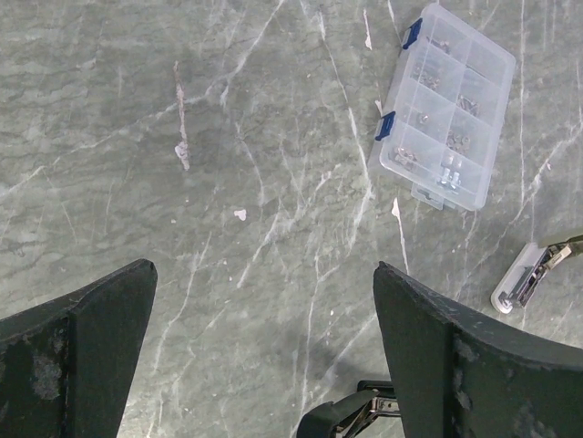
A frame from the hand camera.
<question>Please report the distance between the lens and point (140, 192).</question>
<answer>348 mm.</answer>
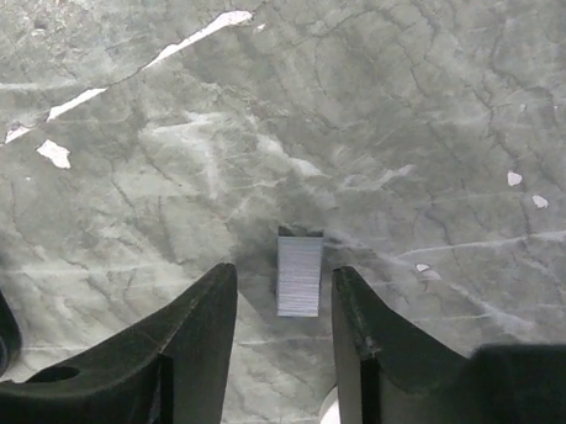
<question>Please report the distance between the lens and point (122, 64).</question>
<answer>132 mm.</answer>
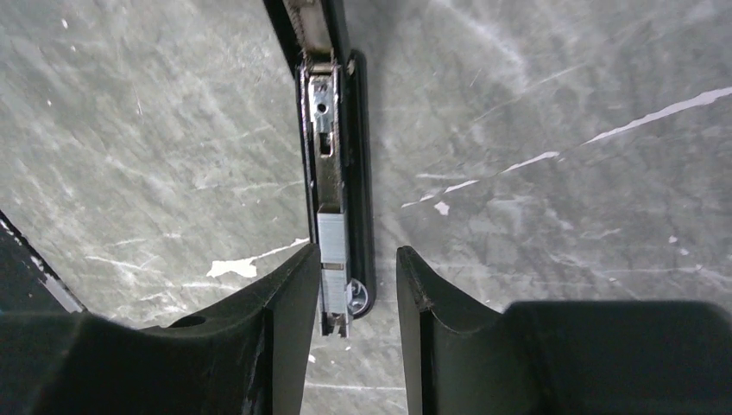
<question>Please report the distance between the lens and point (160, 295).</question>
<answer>248 mm.</answer>
